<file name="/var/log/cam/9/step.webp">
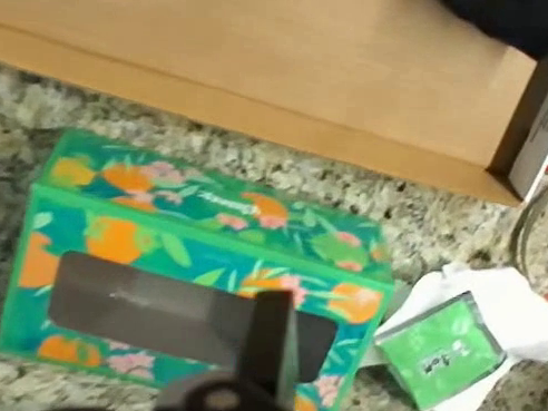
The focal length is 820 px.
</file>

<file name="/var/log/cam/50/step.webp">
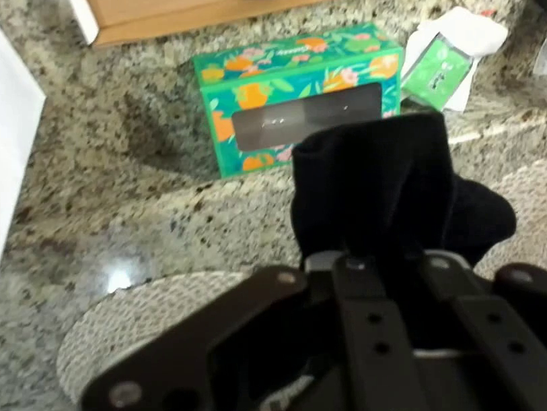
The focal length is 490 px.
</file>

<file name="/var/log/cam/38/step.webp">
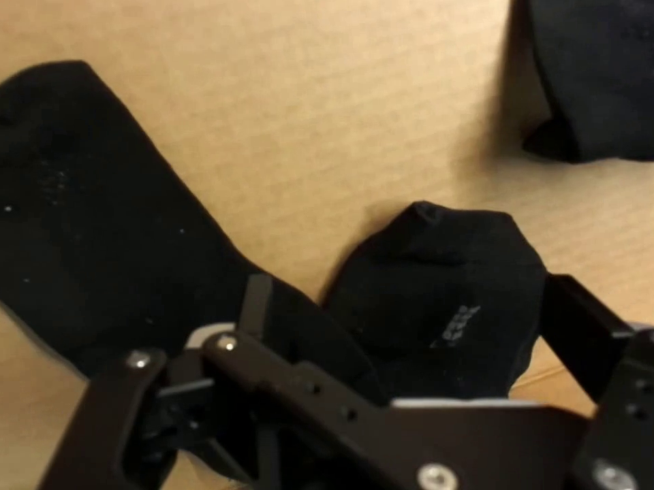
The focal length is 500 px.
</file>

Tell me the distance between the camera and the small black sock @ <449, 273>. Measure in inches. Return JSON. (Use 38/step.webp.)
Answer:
{"result_in": 7.8}
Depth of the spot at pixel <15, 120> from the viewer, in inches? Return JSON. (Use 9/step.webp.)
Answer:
{"result_in": 22.2}
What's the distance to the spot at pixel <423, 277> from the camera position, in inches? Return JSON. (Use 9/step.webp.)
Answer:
{"result_in": 23.6}
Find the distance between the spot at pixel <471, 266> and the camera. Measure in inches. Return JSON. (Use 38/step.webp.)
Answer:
{"result_in": 7.8}
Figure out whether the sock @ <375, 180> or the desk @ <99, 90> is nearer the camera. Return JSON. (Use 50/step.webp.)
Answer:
{"result": "sock"}
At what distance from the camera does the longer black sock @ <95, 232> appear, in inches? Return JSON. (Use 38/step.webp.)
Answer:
{"result_in": 6.9}
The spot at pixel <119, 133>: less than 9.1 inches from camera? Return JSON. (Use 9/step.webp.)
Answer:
{"result": false}
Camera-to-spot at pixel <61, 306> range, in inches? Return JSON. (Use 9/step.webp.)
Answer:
{"result_in": 20.4}
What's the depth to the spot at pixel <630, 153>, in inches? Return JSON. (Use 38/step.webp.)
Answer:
{"result_in": 7.3}
